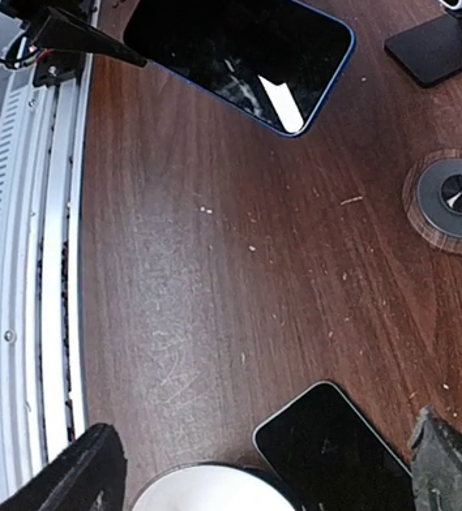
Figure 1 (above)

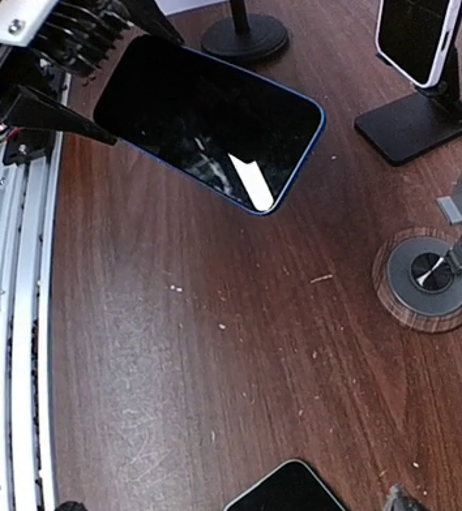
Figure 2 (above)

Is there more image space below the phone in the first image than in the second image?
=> yes
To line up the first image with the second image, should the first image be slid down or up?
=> down
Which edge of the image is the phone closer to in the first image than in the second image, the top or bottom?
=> top
